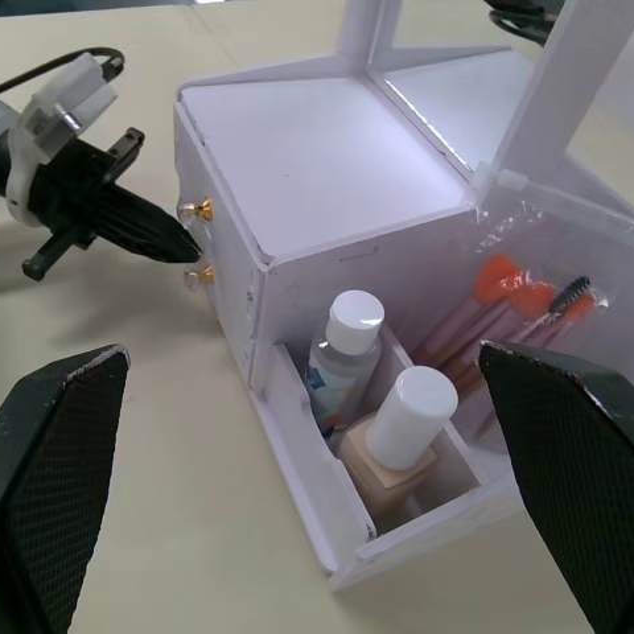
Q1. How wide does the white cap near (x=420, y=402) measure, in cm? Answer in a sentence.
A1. The real width of the white cap near (x=420, y=402) is roughly 2.3 centimeters.

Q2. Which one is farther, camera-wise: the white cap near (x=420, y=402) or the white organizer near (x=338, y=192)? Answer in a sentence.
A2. Of the white cap near (x=420, y=402) and the white organizer near (x=338, y=192), the more remote from the camera is the white organizer.

